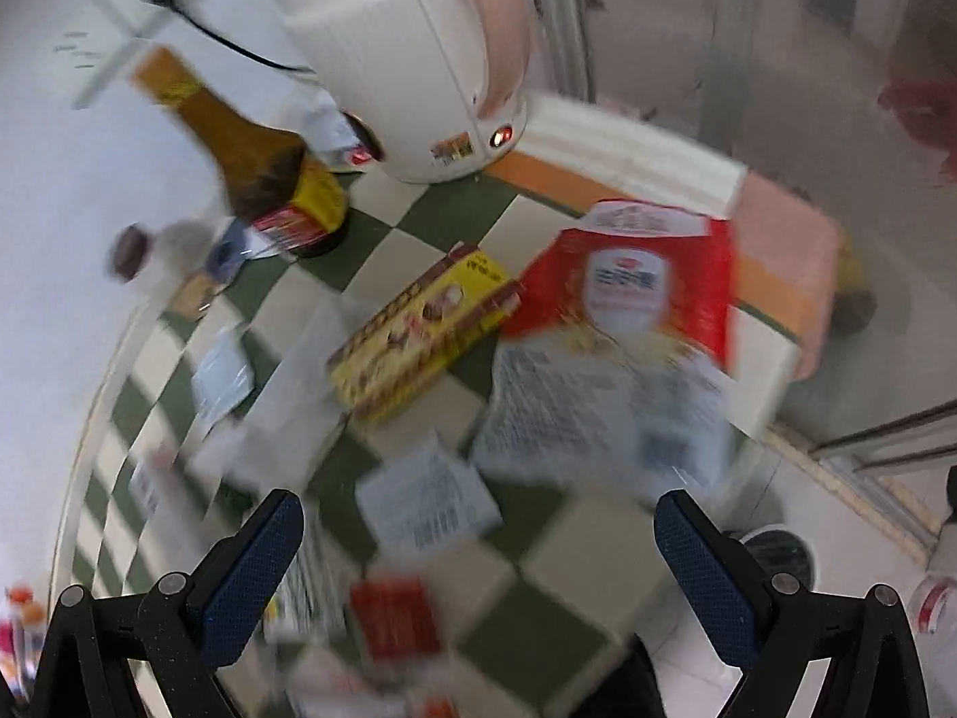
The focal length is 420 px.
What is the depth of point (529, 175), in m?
0.306
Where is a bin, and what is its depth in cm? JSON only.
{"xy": [777, 557], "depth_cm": 66.0}
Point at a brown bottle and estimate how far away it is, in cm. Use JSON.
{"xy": [251, 156], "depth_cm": 24.2}
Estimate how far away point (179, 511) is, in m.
0.296
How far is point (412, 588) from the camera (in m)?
0.244
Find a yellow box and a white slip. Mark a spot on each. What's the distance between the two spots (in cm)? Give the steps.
Yellow box: pixel (425, 333), depth ~ 27.2 cm
White slip: pixel (428, 503), depth ~ 25.7 cm
Difference across the image ~ 10.9 cm
Depth difference = 27.2 - 25.7 = 1.5 cm
Distance = sqrt(difference across the image**2 + depth difference**2) = sqrt(10.9**2 + 1.5**2) = 11.0 cm
